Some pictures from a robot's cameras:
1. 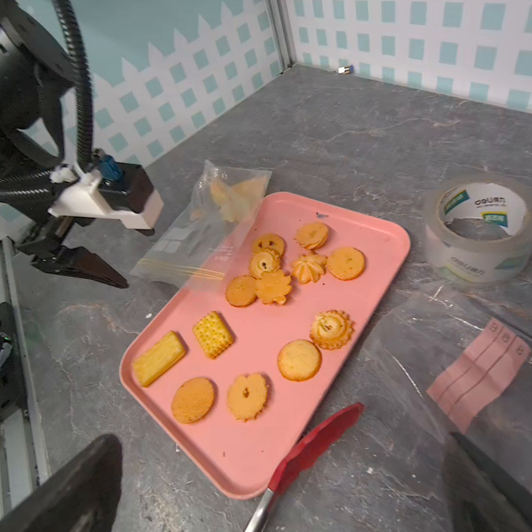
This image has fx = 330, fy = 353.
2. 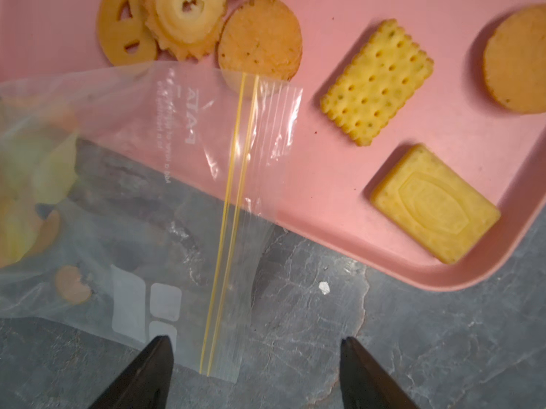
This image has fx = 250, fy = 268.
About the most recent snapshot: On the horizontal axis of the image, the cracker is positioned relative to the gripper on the right.
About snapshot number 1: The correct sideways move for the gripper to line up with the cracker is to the left.
